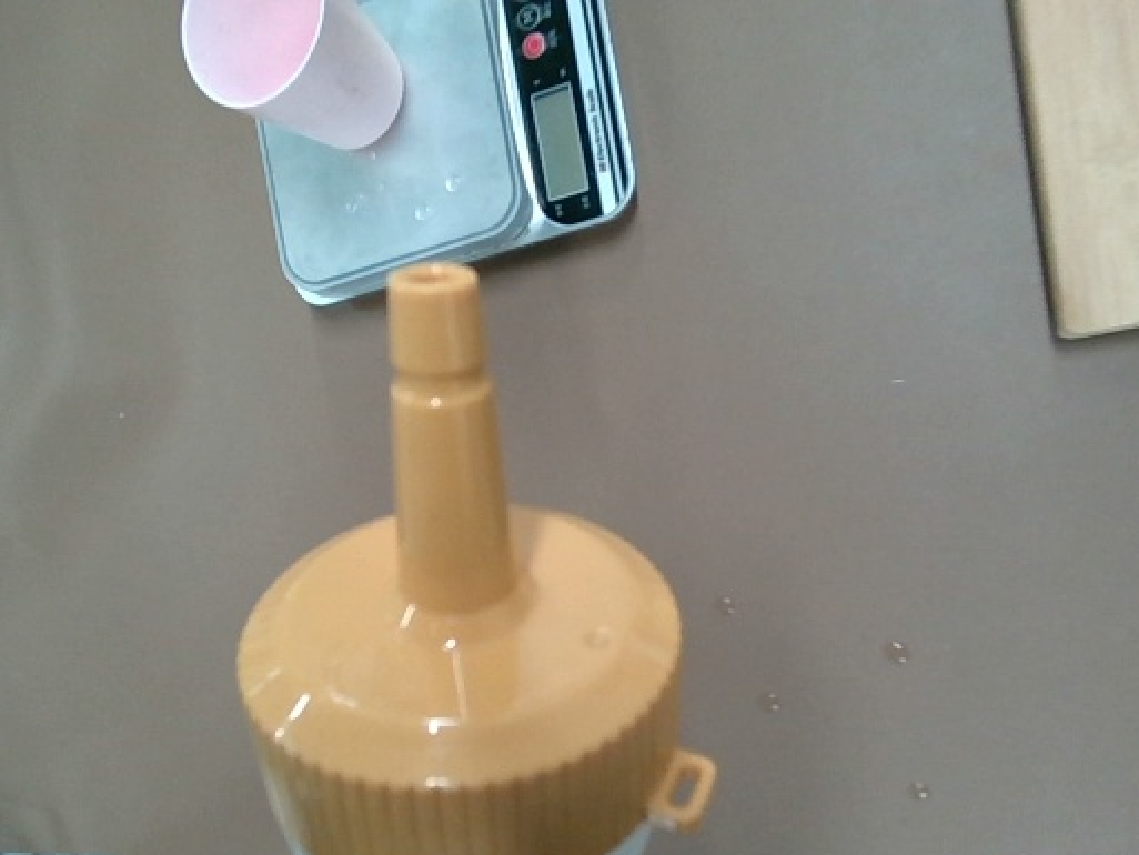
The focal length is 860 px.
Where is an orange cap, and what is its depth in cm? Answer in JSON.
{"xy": [458, 671], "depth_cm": 8.9}
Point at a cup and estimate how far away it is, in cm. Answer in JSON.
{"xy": [311, 67], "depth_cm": 36.3}
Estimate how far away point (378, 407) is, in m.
0.505
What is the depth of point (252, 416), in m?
0.536
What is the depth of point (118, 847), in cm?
61.1
